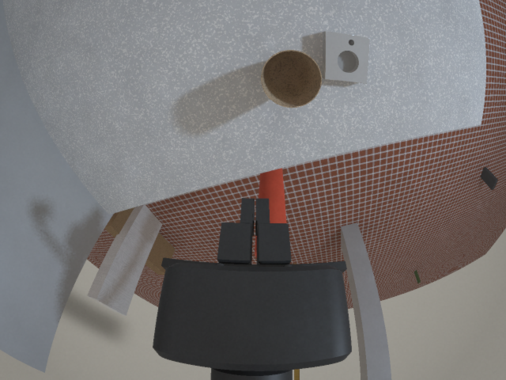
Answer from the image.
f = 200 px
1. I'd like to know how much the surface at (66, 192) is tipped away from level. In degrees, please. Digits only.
90
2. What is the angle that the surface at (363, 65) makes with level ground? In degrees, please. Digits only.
1
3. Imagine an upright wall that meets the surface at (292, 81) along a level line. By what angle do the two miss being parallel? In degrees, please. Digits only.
90
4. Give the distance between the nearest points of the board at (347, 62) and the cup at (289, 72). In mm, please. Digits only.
23
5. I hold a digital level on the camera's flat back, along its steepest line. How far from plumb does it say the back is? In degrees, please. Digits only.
50
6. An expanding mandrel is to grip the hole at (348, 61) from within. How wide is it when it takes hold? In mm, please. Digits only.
33
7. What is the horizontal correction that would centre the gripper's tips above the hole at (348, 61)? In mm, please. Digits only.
154
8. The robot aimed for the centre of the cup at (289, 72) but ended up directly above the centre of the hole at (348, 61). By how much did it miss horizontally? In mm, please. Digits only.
89
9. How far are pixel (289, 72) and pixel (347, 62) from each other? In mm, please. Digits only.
87
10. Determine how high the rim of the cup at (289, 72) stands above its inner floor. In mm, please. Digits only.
66
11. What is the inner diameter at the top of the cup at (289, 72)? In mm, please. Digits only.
65
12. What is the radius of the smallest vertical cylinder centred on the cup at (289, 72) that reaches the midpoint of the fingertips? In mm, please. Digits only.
79
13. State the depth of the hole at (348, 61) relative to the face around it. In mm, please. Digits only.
11
